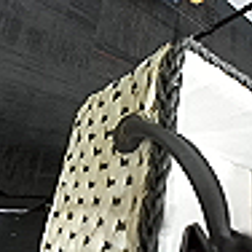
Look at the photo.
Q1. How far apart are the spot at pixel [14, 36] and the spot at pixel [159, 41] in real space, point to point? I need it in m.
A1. 0.632

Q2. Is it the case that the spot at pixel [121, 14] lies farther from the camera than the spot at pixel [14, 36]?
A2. Yes

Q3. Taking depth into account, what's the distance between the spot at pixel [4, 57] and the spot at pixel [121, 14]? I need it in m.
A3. 0.528

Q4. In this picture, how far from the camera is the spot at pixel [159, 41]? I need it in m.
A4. 1.176

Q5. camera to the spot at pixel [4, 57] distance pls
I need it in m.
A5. 0.810

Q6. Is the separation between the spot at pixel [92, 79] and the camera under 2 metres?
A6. Yes

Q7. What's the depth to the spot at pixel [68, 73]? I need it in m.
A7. 0.911

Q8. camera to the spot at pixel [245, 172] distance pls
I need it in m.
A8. 0.414

